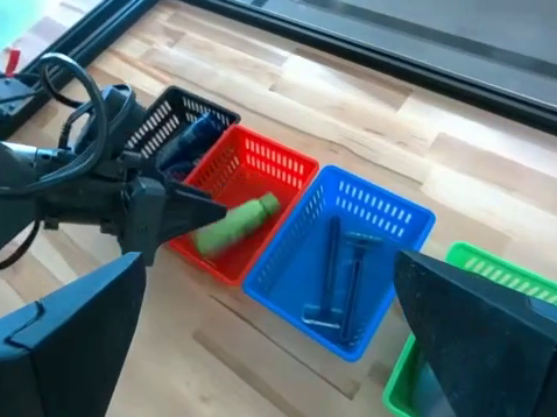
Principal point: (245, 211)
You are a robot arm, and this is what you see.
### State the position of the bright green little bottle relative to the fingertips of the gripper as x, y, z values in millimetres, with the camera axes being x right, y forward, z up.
(-19, 267, 4)

